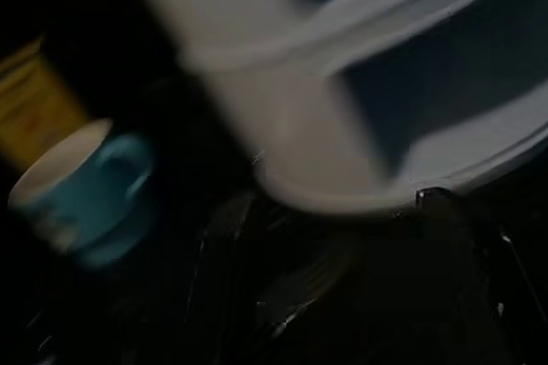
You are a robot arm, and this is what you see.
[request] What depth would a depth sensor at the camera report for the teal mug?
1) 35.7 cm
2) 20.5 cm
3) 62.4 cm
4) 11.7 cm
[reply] 1
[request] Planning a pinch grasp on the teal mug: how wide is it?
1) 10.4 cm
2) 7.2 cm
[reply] 1
